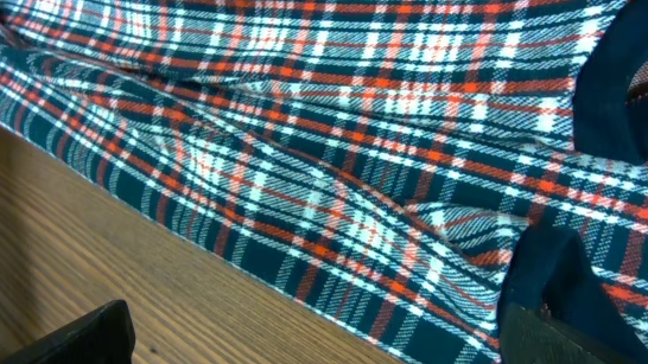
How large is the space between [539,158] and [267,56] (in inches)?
5.52

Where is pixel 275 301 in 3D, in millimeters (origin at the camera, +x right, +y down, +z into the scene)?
(-27, 67, 215)

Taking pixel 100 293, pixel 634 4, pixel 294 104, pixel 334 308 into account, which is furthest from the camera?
pixel 100 293

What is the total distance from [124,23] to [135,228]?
0.131 meters

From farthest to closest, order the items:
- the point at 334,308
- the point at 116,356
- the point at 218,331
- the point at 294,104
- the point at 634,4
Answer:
the point at 218,331 → the point at 294,104 → the point at 334,308 → the point at 634,4 → the point at 116,356

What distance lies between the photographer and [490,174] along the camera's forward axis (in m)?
0.173

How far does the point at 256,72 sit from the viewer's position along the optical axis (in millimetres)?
202

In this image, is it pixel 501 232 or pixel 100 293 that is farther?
pixel 100 293

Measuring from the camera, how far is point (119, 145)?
0.222m

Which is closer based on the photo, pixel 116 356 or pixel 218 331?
pixel 116 356

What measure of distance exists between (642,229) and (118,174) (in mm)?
257

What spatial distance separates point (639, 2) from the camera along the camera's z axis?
0.440ft

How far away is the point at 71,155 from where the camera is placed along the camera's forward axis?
0.772ft

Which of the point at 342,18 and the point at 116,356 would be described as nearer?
the point at 116,356

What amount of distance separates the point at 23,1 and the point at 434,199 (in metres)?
0.320

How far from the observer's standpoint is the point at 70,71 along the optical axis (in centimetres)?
21.3

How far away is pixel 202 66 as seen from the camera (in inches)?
8.48

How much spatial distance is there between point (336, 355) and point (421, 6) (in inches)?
7.07

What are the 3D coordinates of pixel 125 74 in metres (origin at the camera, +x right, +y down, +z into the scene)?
(-0.109, -0.059, 0.210)

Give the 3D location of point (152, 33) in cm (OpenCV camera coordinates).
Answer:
(-10.4, -9.0, 23.3)

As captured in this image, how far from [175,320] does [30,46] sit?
204 mm

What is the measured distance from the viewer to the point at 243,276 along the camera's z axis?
22.2 centimetres

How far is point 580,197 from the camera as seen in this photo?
16.0 cm
